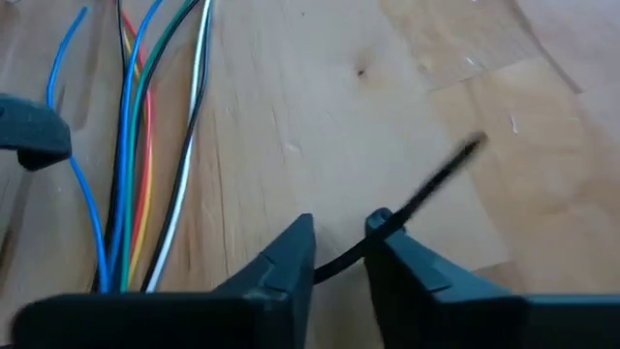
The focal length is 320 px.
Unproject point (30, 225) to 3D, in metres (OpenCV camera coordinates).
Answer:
(-0.137, 0.024, 0.153)

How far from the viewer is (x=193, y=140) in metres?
0.142

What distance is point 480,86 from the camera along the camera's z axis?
11.1 cm

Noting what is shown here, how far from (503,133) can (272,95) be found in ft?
0.296

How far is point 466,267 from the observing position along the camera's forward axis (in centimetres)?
9.1

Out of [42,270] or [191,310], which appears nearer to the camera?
[191,310]

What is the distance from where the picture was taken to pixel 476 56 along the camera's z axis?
0.117 meters

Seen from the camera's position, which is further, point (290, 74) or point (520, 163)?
point (290, 74)

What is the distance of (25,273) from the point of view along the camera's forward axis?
0.463 ft

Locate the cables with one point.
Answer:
[148,127]

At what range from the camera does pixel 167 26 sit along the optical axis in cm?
18.1

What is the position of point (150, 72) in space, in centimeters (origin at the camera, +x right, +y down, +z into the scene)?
(-8.5, -5.5, 16.7)

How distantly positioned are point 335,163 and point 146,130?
9.8 cm

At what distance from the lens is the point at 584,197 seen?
3.51 inches

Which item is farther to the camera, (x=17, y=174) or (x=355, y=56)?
(x=17, y=174)

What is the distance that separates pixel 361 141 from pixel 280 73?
0.053 meters

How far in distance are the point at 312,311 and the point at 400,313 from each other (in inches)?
1.42

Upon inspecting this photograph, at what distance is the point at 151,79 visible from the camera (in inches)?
6.61
